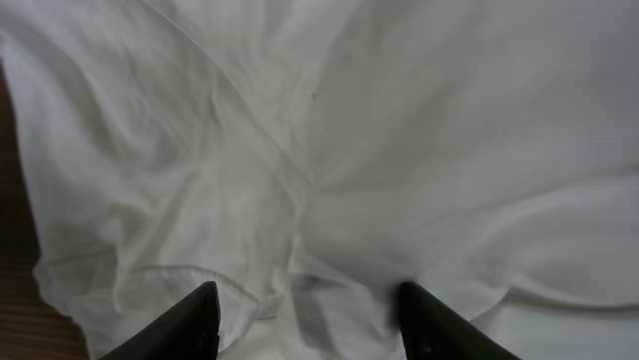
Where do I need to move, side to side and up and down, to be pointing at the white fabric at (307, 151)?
Move 5 millimeters to the left and 20 millimeters up.
